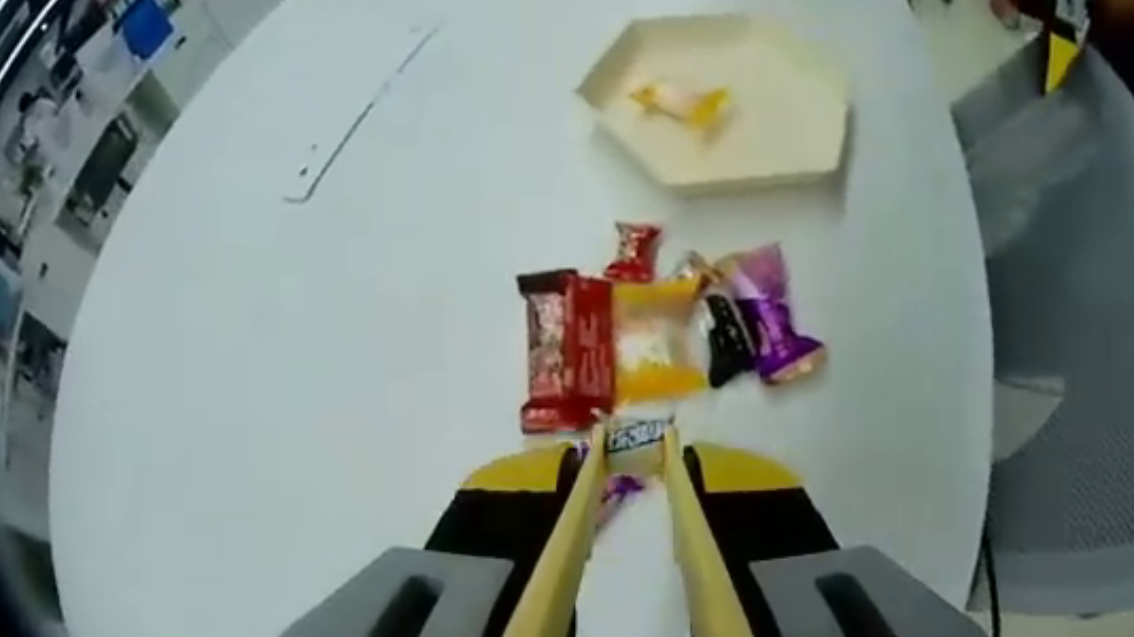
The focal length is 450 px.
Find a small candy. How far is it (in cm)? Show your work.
Pixel: (640, 238)
Opposite edges: (628, 281), (637, 224)
Apparent size = sqrt((637 - 628)**2 + (281 - 224)**2) = 58 px
Actual size ~ 3.7 cm
Depth = focal length * actual size / apparent size = 450 * 3.7 / 58 = 28.7 cm
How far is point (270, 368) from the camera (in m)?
0.261
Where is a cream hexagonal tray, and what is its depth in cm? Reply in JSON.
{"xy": [782, 132], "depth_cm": 32.5}
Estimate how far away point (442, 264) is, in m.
0.294
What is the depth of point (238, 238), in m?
0.328
